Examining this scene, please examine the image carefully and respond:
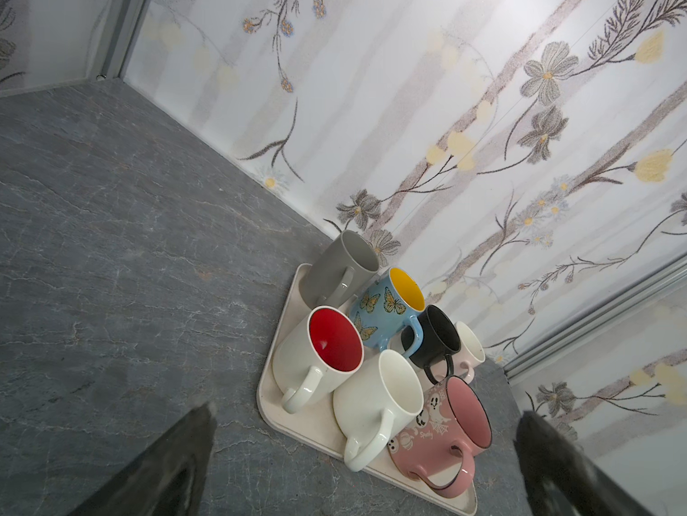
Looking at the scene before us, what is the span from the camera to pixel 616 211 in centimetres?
66.5

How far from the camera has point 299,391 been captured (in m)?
0.311

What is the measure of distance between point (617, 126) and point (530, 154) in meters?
0.172

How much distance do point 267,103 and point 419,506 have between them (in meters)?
0.657

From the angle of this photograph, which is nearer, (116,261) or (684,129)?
(116,261)

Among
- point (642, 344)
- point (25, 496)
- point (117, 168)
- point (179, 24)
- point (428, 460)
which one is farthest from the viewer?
point (642, 344)

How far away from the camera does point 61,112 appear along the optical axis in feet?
1.362

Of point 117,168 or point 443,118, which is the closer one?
point 117,168

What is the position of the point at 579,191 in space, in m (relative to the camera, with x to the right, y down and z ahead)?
(0.538, -0.141, 0.648)

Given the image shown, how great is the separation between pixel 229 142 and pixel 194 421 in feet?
2.054

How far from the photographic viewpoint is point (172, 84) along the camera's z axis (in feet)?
1.888

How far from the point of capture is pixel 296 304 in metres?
0.473

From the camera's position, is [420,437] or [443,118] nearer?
[420,437]

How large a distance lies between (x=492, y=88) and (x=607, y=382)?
729 mm

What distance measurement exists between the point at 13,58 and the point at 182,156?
20.4 centimetres

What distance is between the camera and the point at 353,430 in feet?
1.209

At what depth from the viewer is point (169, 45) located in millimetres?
543

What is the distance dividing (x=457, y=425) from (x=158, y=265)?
392mm

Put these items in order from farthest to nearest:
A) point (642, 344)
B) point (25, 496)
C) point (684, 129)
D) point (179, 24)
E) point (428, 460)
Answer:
point (642, 344)
point (684, 129)
point (179, 24)
point (428, 460)
point (25, 496)

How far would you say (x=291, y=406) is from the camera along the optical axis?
31.4cm

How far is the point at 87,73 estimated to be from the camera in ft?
1.718

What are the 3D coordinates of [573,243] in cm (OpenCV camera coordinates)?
(57.5, -3.4, 71.6)

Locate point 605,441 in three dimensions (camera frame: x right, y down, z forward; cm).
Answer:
(61.4, 40.1, 67.5)
